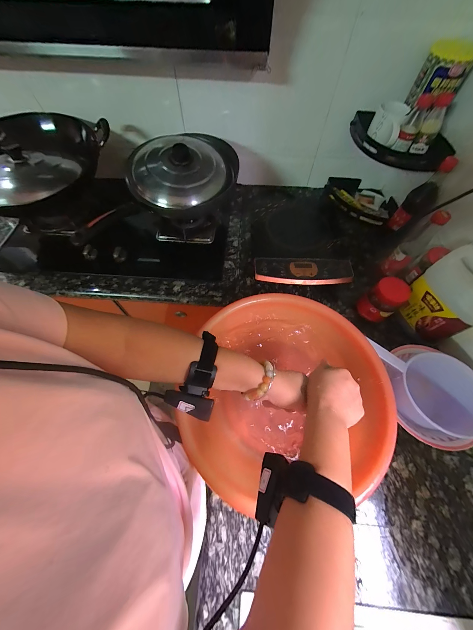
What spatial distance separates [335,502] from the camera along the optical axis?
0.206 m

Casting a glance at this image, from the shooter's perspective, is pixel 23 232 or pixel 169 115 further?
pixel 169 115

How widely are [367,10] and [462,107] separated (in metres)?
0.350

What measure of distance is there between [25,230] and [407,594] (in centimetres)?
126.9

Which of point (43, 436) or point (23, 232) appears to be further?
point (23, 232)

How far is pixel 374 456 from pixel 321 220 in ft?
2.166

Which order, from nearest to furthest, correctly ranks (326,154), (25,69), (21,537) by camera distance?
(21,537), (25,69), (326,154)

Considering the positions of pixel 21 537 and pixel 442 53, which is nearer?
pixel 21 537

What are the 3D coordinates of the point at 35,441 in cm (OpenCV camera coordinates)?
(-12.6, 8.0, 13.9)

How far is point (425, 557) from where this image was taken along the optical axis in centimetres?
38.7

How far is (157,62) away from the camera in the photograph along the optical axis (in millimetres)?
581

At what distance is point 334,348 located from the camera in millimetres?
484

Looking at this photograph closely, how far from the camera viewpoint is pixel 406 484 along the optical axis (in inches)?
17.22

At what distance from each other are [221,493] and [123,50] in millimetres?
957

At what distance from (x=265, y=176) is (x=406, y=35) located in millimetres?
478

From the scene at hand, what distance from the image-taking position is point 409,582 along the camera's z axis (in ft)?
1.222

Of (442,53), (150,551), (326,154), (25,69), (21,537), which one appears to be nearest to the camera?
(21,537)

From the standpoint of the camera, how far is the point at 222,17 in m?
0.490

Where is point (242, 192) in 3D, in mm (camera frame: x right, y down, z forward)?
(22, -491, 884)

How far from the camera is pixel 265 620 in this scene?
0.162 m

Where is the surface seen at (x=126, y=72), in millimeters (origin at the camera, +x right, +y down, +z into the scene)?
(-327, -717, 653)

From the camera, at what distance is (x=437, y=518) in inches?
16.18

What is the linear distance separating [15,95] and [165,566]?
3.692 feet
